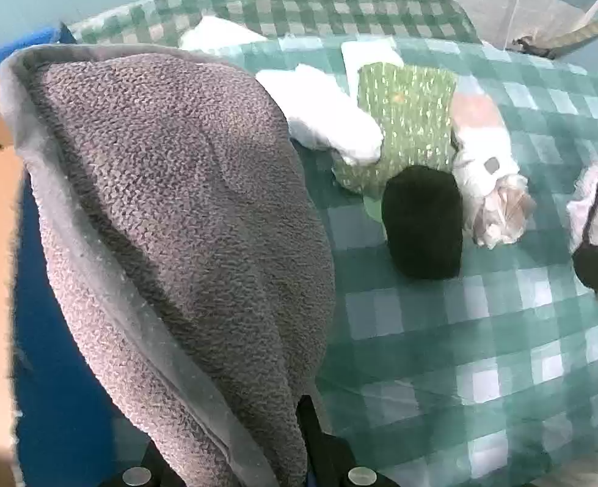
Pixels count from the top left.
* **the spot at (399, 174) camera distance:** 9.0in
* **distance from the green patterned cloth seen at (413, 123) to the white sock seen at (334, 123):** 2.5in
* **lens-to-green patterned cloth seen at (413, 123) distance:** 9.7in
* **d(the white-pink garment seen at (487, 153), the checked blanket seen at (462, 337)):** 5.0in
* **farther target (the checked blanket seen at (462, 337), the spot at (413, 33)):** The spot at (413, 33)
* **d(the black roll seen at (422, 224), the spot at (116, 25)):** 31.6in
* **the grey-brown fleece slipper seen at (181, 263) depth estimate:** 2.9in
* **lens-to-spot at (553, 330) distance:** 9.7in
